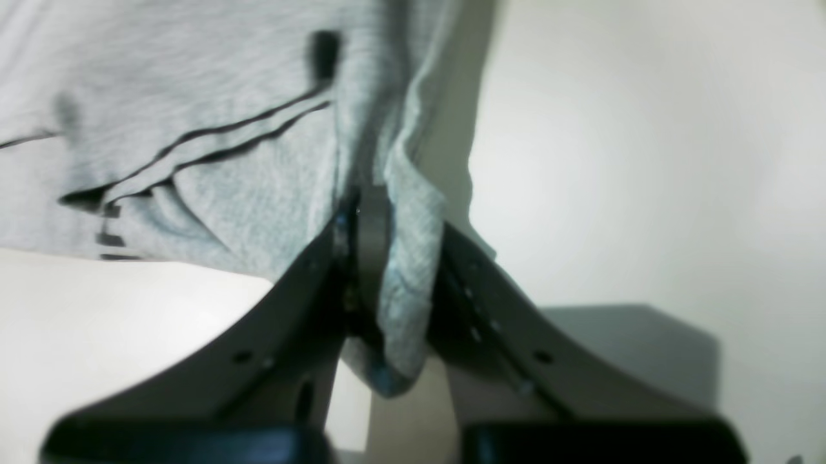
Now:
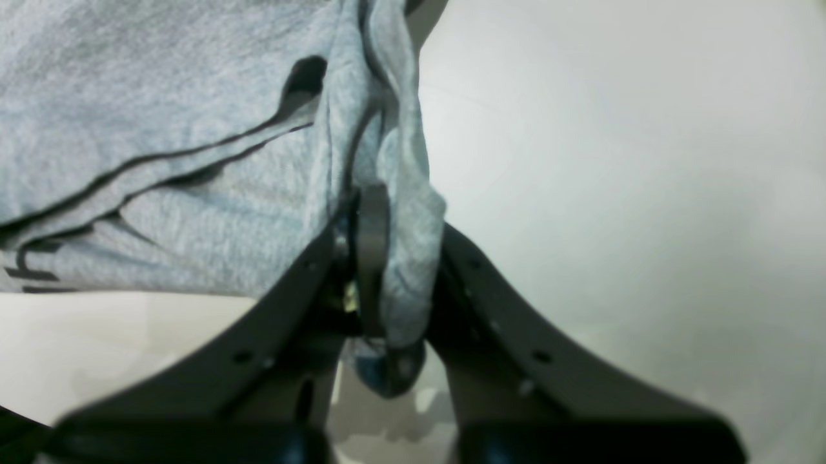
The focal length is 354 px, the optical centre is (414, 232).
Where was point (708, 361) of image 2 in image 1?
out of view
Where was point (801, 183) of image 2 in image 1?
out of view
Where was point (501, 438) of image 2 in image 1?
on the gripper
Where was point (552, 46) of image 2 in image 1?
hidden
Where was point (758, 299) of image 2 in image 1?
out of view
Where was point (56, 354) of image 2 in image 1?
out of view
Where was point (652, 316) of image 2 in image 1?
out of view
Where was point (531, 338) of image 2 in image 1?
on the gripper
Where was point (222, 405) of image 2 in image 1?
on the gripper
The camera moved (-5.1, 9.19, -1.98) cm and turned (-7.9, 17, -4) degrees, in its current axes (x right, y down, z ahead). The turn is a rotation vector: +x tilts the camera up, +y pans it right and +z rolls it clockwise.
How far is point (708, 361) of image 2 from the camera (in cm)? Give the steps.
In image 1: out of view, so can't triangulate
Depth by eye ≈ 14.3 cm
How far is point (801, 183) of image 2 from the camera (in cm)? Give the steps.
In image 1: out of view, so can't triangulate
Depth by eye ≈ 13.0 cm
